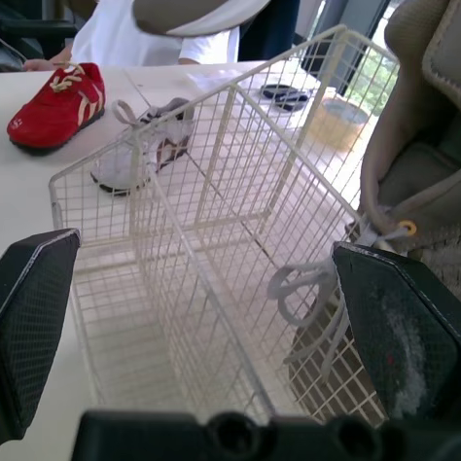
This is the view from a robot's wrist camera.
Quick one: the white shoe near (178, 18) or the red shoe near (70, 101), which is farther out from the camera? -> the white shoe
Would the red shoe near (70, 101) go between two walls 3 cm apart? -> no
